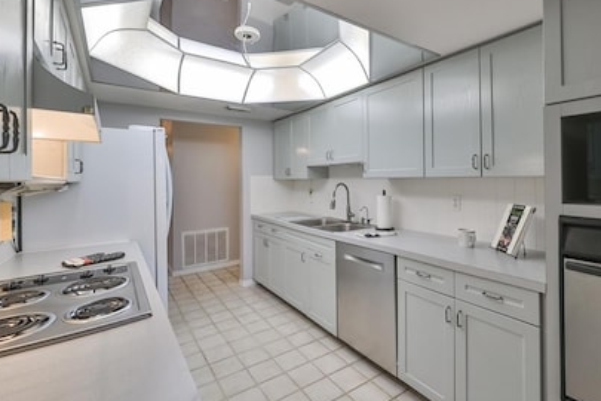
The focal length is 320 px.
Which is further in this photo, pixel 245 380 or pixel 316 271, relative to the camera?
pixel 316 271

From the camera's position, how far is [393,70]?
229 cm

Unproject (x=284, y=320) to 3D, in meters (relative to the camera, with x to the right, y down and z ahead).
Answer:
(-0.13, 1.12, 3.15)

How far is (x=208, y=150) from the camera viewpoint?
473 centimetres

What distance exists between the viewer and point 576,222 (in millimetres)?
1190

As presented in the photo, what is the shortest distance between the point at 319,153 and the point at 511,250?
2.03 metres

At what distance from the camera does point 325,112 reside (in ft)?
10.4

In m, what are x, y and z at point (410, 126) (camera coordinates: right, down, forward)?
(0.84, -0.56, 2.27)

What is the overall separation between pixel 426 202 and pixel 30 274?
2600mm

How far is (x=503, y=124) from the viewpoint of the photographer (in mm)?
1704

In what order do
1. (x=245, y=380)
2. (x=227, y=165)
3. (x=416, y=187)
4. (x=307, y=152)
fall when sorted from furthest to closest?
(x=227, y=165) → (x=307, y=152) → (x=416, y=187) → (x=245, y=380)

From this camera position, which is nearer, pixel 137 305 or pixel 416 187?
pixel 137 305

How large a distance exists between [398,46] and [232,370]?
2.64 meters

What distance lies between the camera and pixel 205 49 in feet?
9.92

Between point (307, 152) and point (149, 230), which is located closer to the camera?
point (149, 230)

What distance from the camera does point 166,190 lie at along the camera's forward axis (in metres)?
2.72

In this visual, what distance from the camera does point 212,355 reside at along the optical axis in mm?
2584

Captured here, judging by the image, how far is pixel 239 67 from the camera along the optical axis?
10.5 feet

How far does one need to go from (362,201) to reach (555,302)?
2.07 m

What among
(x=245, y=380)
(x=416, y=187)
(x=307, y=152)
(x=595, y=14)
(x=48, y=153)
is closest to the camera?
(x=595, y=14)

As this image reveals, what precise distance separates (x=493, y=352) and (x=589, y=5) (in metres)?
1.56

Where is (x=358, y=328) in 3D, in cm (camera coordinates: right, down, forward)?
(44, 92, 238)

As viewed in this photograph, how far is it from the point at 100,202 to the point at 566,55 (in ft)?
9.58
